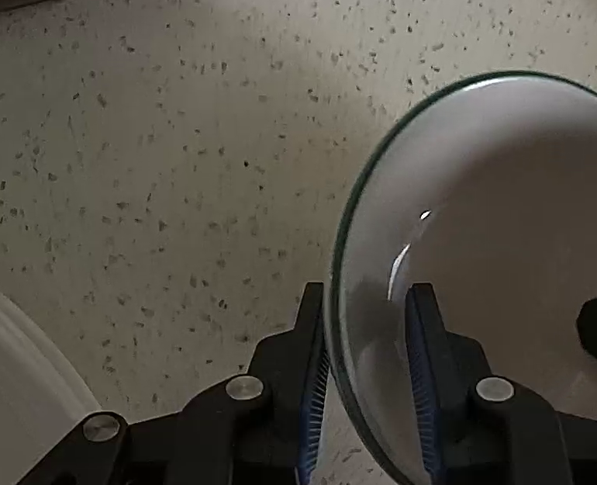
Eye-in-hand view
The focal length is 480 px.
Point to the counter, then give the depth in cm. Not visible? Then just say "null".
<219, 104>, 14.3 cm

